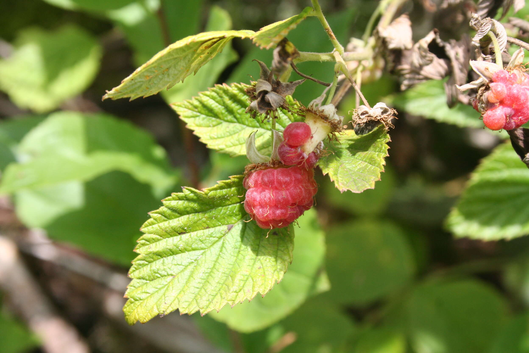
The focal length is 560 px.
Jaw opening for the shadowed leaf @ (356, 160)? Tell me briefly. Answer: Looks like 1.4 cm.
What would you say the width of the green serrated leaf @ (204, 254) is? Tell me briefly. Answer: Somewhere near 2.4 cm.
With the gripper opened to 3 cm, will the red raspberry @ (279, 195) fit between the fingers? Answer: Yes
